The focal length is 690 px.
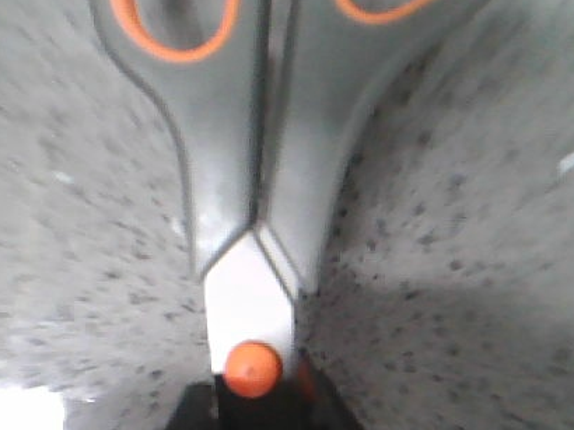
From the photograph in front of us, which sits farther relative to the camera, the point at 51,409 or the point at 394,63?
the point at 51,409

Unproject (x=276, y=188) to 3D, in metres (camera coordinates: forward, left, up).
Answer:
(0.107, 0.002, 0.004)

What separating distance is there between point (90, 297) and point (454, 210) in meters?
0.084

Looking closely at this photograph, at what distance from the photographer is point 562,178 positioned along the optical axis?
0.159 metres

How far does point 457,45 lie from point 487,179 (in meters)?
0.031

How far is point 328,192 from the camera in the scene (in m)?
0.108

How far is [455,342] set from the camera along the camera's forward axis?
0.156m

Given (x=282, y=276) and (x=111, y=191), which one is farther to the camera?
(x=111, y=191)

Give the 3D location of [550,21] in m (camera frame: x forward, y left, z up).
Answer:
(0.160, -0.058, 0.043)

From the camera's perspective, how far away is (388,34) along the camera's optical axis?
0.106 metres

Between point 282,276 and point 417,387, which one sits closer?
point 282,276

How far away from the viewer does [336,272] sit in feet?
0.504

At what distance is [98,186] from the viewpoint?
15.4cm

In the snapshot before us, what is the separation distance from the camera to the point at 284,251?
10.7cm

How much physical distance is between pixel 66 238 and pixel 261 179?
0.064 m

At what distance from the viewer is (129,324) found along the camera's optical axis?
153mm

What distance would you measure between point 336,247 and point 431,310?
0.026m

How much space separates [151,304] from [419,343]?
6.1cm

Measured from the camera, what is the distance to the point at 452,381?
6.12 inches

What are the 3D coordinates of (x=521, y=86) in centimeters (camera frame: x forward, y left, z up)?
(15.9, -5.2, 2.9)
